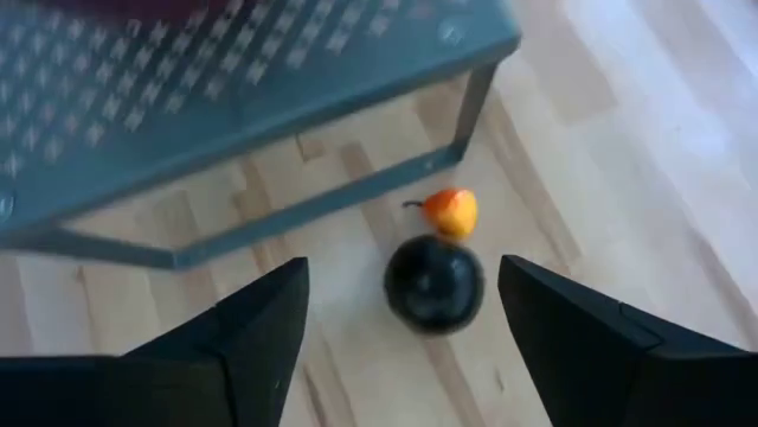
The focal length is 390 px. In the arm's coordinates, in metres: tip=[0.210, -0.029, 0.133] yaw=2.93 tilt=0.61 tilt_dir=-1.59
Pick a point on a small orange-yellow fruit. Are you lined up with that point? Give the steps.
Small orange-yellow fruit: at (450, 212)
Spot straight below the gripper: (422, 291)
Offset right in the picture ~ 0.017 m
Offset up in the picture ~ 0.047 m
Picture right, in the arm's axes = (cos(yaw), sin(yaw)) = (cos(2.93), sin(2.93)) = (-0.978, 0.210)
Picture up, in the arm's axes = (-sin(yaw), cos(yaw)) = (-0.210, -0.978)
Move = offset right * picture right + offset up * picture up = 0.017 * (-0.978, 0.210) + 0.047 * (-0.210, -0.978) = (-0.026, -0.042) m
Goal = tip + move = (0.210, -0.029) + (-0.026, -0.042) = (0.184, -0.071) m
Distance to move = sqrt((-0.026)**2 + (-0.042)**2) = 0.049 m
Lined up (within 0.02 m)? 0.049 >= 0.02, so no
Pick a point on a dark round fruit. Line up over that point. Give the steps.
Dark round fruit: at (432, 282)
Spot straight below the gripper: (422, 291)
Offset right in the picture ~ 0.005 m
Offset up in the picture ~ 0.004 m
Picture right, in the arm's axes = (cos(yaw), sin(yaw)) = (cos(2.93), sin(2.93)) = (-0.978, 0.210)
Picture up, in the arm's axes = (-sin(yaw), cos(yaw)) = (-0.210, -0.978)
Move = offset right * picture right + offset up * picture up = 0.005 * (-0.978, 0.210) + 0.004 * (-0.210, -0.978) = (-0.006, -0.003) m
Goal = tip + move = (0.210, -0.029) + (-0.006, -0.003) = (0.204, -0.032) m
Distance to move = sqrt((-0.006)**2 + (-0.003)**2) = 0.007 m
Lined up already (within 0.02 m)? 0.007 < 0.02, so yes
